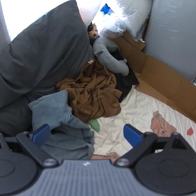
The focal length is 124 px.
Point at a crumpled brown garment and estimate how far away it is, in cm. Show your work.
Position in the image: (96, 93)
Edge pixels: (80, 72), (108, 116)
Size in pixels = √((108 − 80)² + (116 − 72)²) = 52 px
Actual size ≈ 27.6 cm
Distance from the camera = focal length × actual size ÷ size in pixels = 124 × 27.6 ÷ 52 = 65.8 cm
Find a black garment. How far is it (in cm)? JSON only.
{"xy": [124, 85], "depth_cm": 69.7}
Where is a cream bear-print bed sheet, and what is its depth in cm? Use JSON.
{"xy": [138, 112], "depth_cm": 68.6}
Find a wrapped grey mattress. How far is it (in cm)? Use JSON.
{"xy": [180, 33], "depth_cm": 51.1}
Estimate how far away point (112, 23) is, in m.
0.683
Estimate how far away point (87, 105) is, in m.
0.604
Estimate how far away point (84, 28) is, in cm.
59.0
